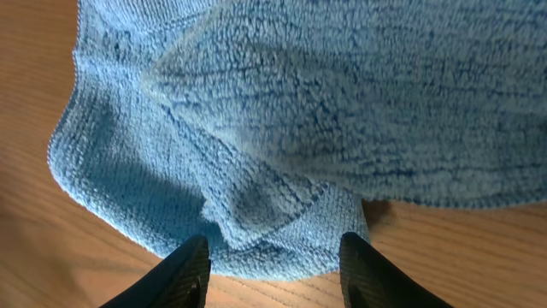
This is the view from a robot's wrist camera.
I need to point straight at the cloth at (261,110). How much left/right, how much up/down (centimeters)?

That's 0.4 cm to the left and 4.0 cm up.

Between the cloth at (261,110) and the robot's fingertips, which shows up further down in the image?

In the image, the robot's fingertips appear further down.

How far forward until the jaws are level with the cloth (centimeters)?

Around 3.7 cm to go.

